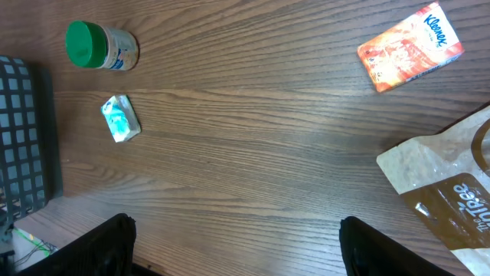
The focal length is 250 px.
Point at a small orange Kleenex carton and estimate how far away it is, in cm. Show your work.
Pixel: (411, 47)
Opposite edges: (395, 25), (423, 75)
Apparent span = √((423 − 395)² + (75 − 25)²) = 57 px
Actual span ≈ 5.4 cm
Depth = focal length × actual span ÷ apparent span = 250 × 5.4 ÷ 57 = 23.7 cm
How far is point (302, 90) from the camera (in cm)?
31.2
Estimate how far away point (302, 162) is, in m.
0.328
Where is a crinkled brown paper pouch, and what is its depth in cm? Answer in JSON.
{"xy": [452, 184], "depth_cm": 21.8}
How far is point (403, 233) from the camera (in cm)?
28.5
